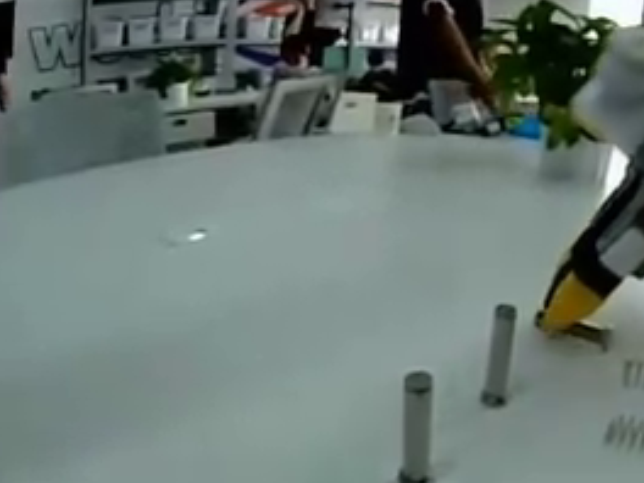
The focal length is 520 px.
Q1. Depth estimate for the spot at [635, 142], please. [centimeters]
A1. Somewhere near 25.6 cm.

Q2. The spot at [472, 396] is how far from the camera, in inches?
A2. Depth: 11.0 in.

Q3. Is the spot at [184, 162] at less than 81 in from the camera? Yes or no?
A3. Yes

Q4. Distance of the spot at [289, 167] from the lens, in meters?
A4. Looks like 0.955 m.

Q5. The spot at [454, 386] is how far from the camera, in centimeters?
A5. About 29.0 cm.

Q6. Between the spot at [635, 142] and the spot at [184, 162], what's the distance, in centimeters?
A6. It's about 94.7 cm.

